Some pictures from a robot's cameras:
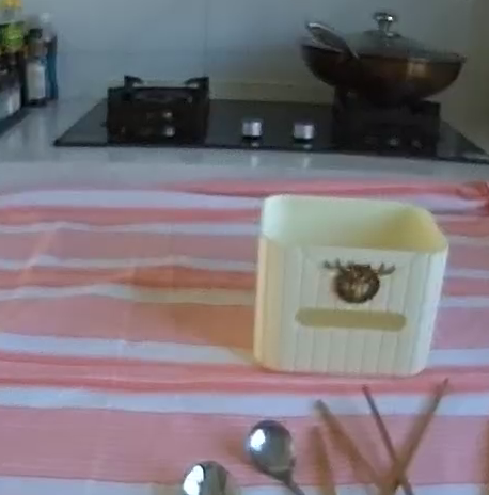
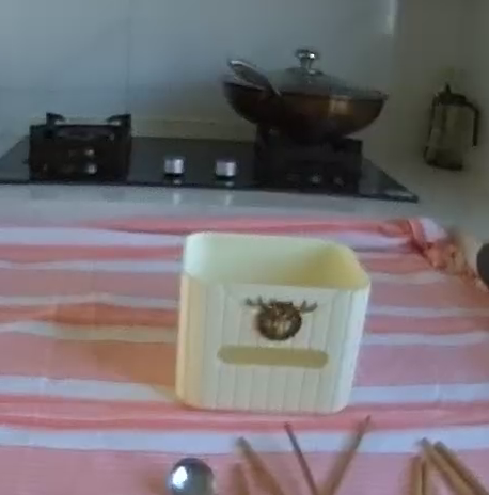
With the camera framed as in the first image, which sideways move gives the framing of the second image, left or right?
Right

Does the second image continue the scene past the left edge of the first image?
No

